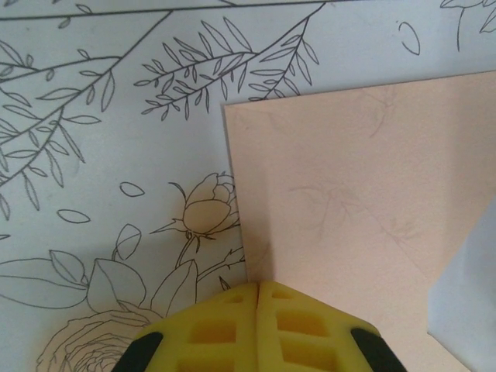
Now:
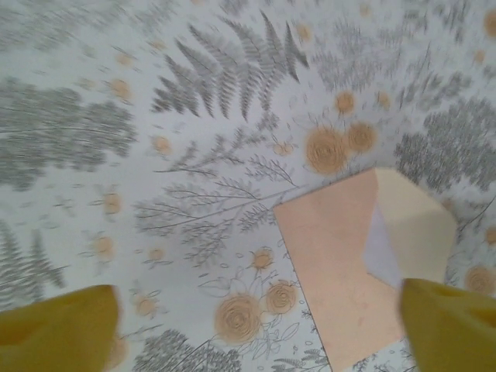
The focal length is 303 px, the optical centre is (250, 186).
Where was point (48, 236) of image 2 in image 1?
out of view
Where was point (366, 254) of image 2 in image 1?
[484, 233]
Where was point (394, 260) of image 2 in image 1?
out of view
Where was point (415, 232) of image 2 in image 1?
out of view
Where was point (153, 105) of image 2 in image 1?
out of view
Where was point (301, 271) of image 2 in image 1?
[316, 258]
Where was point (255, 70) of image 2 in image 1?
out of view
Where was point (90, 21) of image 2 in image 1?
out of view
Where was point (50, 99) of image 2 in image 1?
out of view
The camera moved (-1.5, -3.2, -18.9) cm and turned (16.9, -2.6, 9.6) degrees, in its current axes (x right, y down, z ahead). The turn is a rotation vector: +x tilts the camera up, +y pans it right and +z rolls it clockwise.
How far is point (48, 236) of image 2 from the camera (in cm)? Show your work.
Same point in image 1: out of view, so can't triangulate
Depth ~ 23.3 cm
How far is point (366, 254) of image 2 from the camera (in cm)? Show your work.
Same point in image 1: (484, 233)
Lens distortion: small
With the camera's turn undone = (484, 233) rotated by (-16.9, 2.6, -9.6) degrees = (539, 287)
Disparity in x = 539 - 366 = 173 px
Pixels from centre = 539 - 250 = 289 px
Depth = (focal length * move right - pixels from centre * move ahead) / disparity = (303 * (-1.5) - 289 * (-18.9)) / 173 = (-454.5 - (-5462.1)) / 173 = 5007.6 / 173 = 28.9 cm
